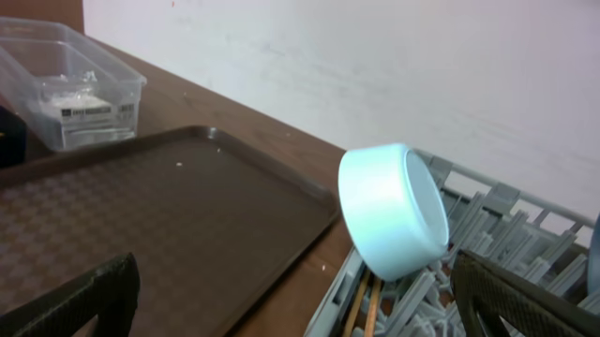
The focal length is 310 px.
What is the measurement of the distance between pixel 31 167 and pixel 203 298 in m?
0.27

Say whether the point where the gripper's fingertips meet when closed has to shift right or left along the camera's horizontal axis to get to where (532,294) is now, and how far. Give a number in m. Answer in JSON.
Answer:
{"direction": "right", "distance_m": 0.052}

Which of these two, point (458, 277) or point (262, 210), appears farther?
point (262, 210)

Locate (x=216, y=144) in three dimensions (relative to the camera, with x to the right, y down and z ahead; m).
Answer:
(-0.139, -0.038, 0.521)

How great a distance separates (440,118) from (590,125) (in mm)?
208

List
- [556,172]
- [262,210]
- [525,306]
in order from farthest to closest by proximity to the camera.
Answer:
[556,172], [262,210], [525,306]

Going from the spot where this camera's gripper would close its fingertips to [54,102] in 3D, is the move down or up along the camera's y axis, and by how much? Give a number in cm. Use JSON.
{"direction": "up", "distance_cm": 11.2}

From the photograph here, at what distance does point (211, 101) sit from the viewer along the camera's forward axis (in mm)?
695

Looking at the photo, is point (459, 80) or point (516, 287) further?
point (459, 80)

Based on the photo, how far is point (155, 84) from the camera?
69.7cm

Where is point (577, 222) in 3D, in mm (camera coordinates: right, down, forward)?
(369, 73, 396)

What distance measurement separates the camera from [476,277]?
0.260 ft

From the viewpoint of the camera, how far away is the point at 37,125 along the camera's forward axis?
15.51 inches

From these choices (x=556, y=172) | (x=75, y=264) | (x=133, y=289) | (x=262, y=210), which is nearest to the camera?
(x=133, y=289)

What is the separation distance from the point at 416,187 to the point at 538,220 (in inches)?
12.44

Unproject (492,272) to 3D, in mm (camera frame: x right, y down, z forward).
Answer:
(49, 27, 76)

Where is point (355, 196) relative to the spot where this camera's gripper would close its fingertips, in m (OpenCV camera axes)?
(0.043, -0.013, 0.129)

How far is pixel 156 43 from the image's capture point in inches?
31.23

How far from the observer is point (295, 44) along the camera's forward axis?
0.62 metres

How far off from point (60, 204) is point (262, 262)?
0.23m

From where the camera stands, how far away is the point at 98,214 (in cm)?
32.3

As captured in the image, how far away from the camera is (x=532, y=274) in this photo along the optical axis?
379mm

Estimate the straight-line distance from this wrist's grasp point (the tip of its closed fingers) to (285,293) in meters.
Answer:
0.23

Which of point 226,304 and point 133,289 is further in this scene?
point 226,304

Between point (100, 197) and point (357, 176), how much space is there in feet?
0.97

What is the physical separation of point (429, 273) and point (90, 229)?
0.32 m

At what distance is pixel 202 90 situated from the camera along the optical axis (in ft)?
2.44
